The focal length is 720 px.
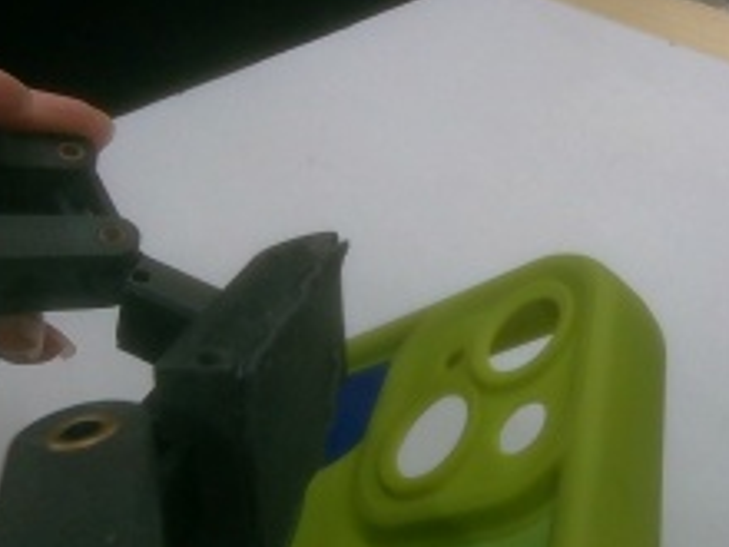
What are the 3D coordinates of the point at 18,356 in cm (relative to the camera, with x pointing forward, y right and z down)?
(16.2, -6.9, 1.6)

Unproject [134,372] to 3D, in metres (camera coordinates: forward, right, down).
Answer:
(0.302, -0.087, 0.038)

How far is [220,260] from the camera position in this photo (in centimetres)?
34.5

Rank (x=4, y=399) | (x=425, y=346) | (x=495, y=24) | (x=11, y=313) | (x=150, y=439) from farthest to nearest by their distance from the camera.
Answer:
(x=495, y=24) > (x=4, y=399) > (x=11, y=313) > (x=425, y=346) > (x=150, y=439)

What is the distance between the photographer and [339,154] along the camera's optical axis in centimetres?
39.4

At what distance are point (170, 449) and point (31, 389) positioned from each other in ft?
0.871

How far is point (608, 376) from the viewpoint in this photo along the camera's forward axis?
7.9 cm

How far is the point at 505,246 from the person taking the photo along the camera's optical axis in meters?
0.309

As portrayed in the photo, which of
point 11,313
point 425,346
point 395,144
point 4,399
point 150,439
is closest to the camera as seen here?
point 150,439

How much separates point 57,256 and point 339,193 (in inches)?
9.13

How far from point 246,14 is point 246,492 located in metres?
1.006

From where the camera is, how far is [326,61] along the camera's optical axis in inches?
19.10

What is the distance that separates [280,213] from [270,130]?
8.4cm

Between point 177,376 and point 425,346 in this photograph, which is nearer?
point 177,376

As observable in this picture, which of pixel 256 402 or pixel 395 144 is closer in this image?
pixel 256 402

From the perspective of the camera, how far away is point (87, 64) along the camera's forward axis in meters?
0.871

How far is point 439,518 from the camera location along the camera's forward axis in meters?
0.086

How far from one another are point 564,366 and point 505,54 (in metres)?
0.393

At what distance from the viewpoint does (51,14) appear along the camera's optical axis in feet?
2.701

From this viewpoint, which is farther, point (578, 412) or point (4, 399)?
point (4, 399)

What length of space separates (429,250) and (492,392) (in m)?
0.228

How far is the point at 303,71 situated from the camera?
0.480 metres

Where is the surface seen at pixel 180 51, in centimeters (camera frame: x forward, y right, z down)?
(94.7, -22.6, -28.1)
